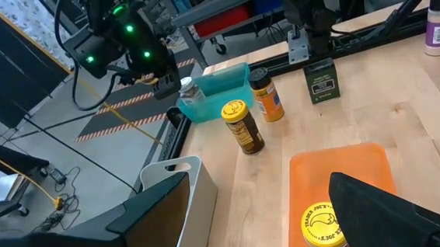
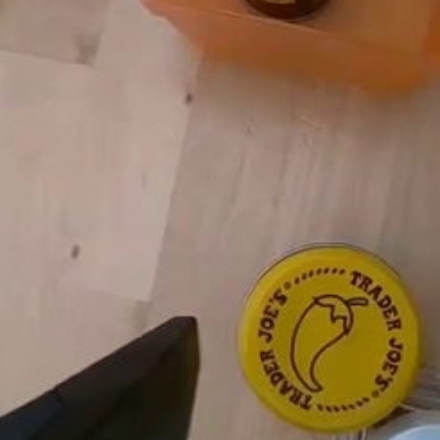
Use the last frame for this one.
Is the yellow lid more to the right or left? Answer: right
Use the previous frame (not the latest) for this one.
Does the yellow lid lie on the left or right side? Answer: right
